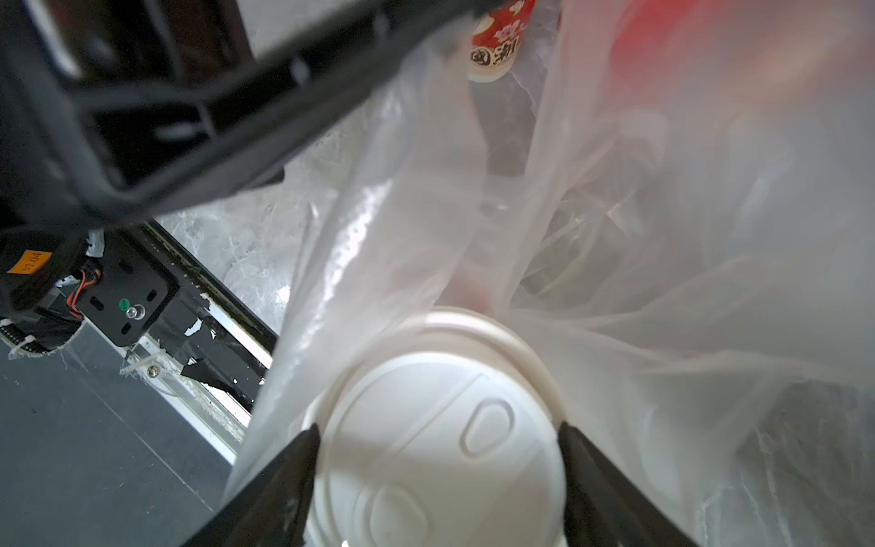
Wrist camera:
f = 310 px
The gripper is lined up with the tall red printed paper cup at column 496, row 38 once it moves 43 millimetres to the right and 131 millimetres up.
In the pointing direction, the distance still to close between the jaws and the tall red printed paper cup at column 496, row 38 is 214 millimetres.
